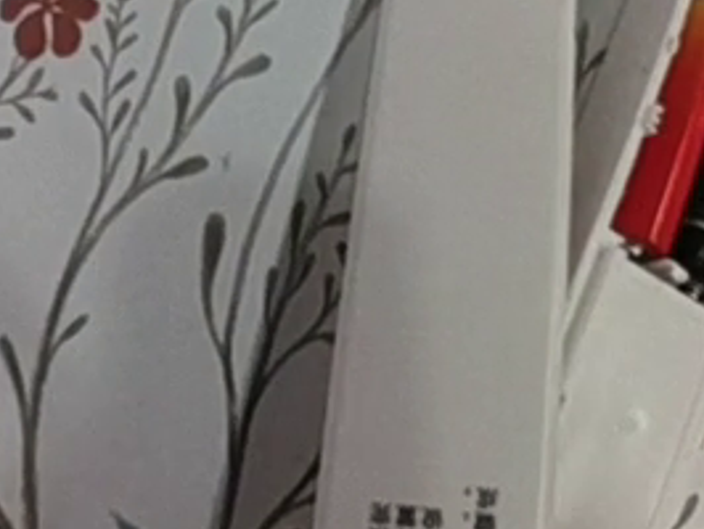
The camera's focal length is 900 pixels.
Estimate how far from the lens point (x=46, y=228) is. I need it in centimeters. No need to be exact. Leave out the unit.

12

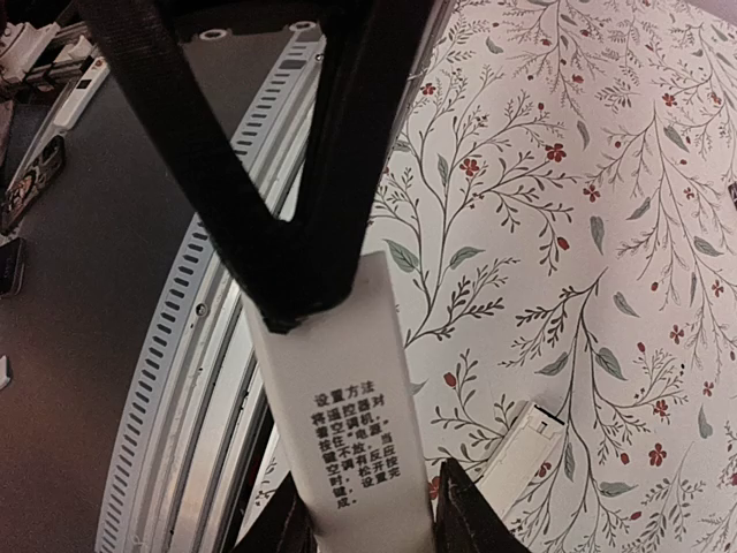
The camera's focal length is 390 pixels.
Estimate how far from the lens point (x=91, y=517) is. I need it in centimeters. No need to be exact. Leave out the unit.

27

